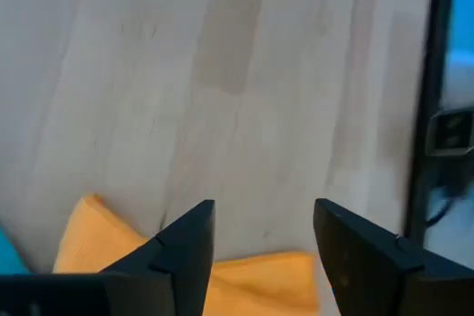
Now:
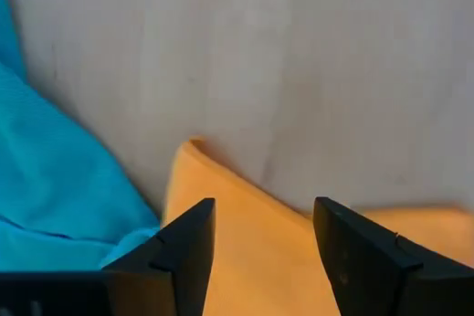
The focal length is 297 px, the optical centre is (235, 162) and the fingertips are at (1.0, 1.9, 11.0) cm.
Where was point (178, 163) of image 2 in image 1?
[76, 214]
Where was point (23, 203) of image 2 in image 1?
out of view
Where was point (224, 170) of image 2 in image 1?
[122, 222]
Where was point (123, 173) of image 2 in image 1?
[2, 232]
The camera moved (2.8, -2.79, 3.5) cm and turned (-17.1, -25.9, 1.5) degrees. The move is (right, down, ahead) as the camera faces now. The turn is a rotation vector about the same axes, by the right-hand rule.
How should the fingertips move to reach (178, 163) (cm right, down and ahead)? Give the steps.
In image 1: (76, 214)
Lens distortion: small
With the camera's turn undone = (76, 214) rotated by (17.1, 25.9, -1.5) degrees = (225, 124)
Shift in x = 225 - 178 = 47 px
Pixels from centre = 225 - 235 = -10 px
Depth = (focal length * move right - pixels from centre * move ahead) / shift = (297 * 2.8 - (-10) * 3.5) / 47 = (831.6 - (-35)) / 47 = 866.6 / 47 = 18.4 cm
Right of the camera = (x - centre x) * depth / focal length = (178 - 235) * 18.4 / 297 = -3.5 cm
Down from the camera = (y - centre y) * depth / focal length = (163 - 162) * 18.4 / 297 = 0.1 cm
Offset = (right, down, depth) - fingertips = (-3.5, 0.1, 18.4) - (1.0, 1.9, 11.0) = (-4.5, -1.8, 7.4) cm
Would closing now pinch that exact spot? no
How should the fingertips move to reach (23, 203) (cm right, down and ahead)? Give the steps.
In image 1: out of view, so can't triangulate
Depth by eye ≈ 20.6 cm
Right of the camera ≈ -14.9 cm
Down from the camera ≈ 2.8 cm
Offset = (right, down, depth) - fingertips = (-14.9, 2.8, 20.6) - (1.0, 1.9, 11.0) = (-15.9, 0.9, 9.6) cm
Would closing now pinch that exact spot? no
